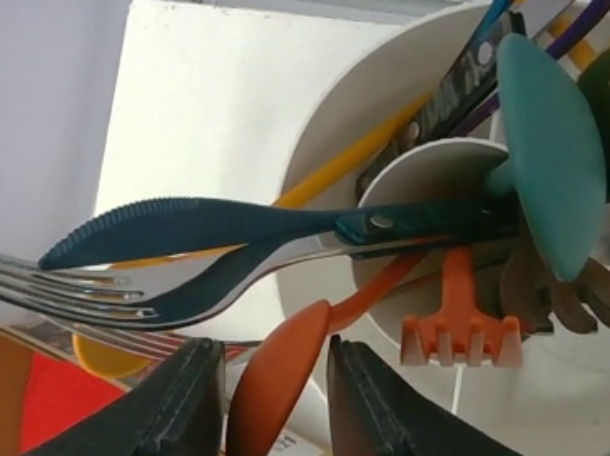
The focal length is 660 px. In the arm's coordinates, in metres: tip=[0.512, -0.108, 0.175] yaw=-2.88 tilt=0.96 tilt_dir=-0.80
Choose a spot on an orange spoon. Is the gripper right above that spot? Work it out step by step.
Orange spoon: at (278, 369)
Spot straight below the gripper: (362, 320)
Offset right in the picture ≈ 0.018 m (measured in the arm's xy plane; from this camera angle, the point appears left of the landing spot)
Offset up in the picture ≈ 0.000 m
Picture right, in the arm's axes = (cos(yaw), sin(yaw)) = (cos(-2.88), sin(-2.88)) = (-0.966, -0.259)
Picture up, in the arm's axes = (-sin(yaw), cos(yaw)) = (0.259, -0.966)
Move = offset right × picture right + offset up × picture up = 0.018 × (-0.966, -0.259) + 0.000 × (0.259, -0.966) = (-0.017, -0.005) m
Goal = tip + move = (0.512, -0.108) + (-0.017, -0.005) = (0.495, -0.113) m
Length of the move = √((-0.017)² + (-0.005)²) = 0.018 m
Lined up (within 0.02 m)? 0.018 < 0.02, so yes
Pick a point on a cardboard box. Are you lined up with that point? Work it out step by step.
Cardboard box: at (37, 395)
Spot straight below the gripper: (362, 320)
Offset right in the picture ≈ -0.266 m
Offset up in the picture ≈ -0.082 m
Picture right, in the arm's axes = (cos(yaw), sin(yaw)) = (cos(-2.88), sin(-2.88)) = (-0.966, -0.259)
Picture up, in the arm's axes = (-sin(yaw), cos(yaw)) = (0.259, -0.966)
Move = offset right × picture right + offset up × picture up = -0.266 × (-0.966, -0.259) + (-0.082) × (0.259, -0.966) = (0.236, 0.148) m
Goal = tip + move = (0.512, -0.108) + (0.236, 0.148) = (0.748, 0.040) m
Length of the move = √(0.236² + 0.148²) = 0.279 m
Lined up (within 0.02 m)? 0.279 ≥ 0.02, so no
